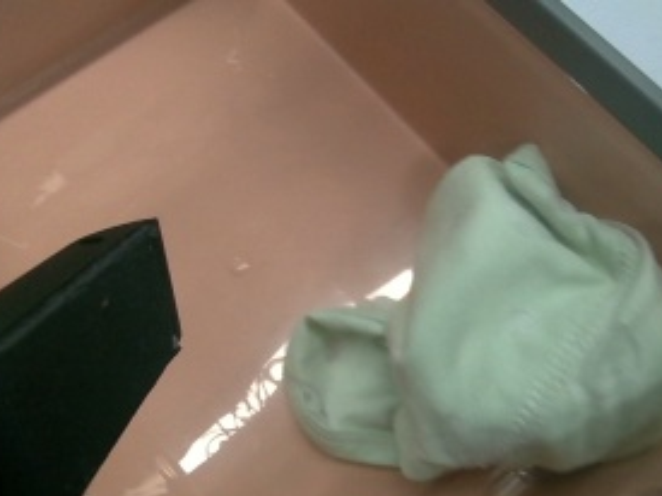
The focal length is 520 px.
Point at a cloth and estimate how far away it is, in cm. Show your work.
Location: (525, 326)
Opposite edges: (399, 468), (634, 230)
Size in pixels = sqrt((634 - 399)^2 + (468 - 230)^2) = 334 px
Real size ≈ 9.0 cm
Depth = focal length * real size / size in pixels = 520 * 9.0 / 334 = 14.0 cm
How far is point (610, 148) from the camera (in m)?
0.130
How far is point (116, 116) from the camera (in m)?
0.209
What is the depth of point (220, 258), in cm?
19.1
